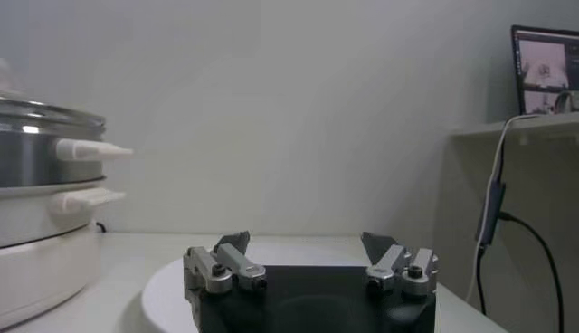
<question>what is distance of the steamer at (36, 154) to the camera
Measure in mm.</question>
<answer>The steamer at (36, 154) sits about 305 millimetres away.</answer>
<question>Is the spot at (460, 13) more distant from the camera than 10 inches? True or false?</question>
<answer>True</answer>
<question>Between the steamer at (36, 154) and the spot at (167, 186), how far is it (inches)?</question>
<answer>Looks like 15.2 inches.</answer>
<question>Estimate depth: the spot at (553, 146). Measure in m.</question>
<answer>0.767 metres from the camera.</answer>
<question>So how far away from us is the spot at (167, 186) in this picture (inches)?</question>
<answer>Roughly 27.0 inches from the viewpoint.</answer>
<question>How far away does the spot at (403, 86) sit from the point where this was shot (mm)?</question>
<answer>Somewhere near 737 millimetres.</answer>
